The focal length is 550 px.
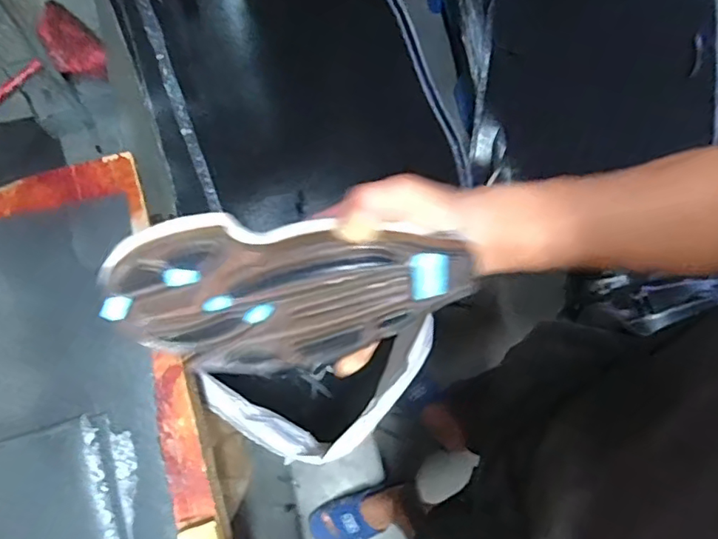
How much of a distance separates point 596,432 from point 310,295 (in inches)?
8.34

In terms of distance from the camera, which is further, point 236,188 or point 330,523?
point 330,523

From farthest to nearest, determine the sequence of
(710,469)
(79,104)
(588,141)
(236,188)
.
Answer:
(588,141), (79,104), (236,188), (710,469)

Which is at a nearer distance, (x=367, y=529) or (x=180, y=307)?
(x=180, y=307)

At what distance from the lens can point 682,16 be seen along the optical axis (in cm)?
150.0

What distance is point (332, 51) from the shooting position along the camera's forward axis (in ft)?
4.178

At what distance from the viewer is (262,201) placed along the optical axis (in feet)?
3.726

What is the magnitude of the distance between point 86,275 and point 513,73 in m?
1.504

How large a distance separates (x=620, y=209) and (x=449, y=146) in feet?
3.008

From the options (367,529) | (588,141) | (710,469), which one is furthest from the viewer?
(588,141)

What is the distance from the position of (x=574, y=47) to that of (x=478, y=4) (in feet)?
1.432

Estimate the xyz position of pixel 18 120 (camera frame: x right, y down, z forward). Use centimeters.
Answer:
(-89.5, -39.1, 137.5)

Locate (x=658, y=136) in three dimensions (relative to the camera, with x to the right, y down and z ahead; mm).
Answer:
(910, -406, 1758)

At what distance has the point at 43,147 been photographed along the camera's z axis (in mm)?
1432

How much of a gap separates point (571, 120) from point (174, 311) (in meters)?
1.686

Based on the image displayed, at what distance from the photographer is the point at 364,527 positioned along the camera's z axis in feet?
4.096

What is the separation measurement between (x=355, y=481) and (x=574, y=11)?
135.3 centimetres

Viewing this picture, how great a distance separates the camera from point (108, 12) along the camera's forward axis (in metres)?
1.245

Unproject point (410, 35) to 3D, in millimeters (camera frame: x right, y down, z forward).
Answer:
(112, -525, 1248)

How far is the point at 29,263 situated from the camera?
1.640 ft

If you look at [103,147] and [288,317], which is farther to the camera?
[103,147]

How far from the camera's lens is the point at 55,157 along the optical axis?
1.452 meters

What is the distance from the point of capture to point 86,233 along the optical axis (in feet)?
1.676
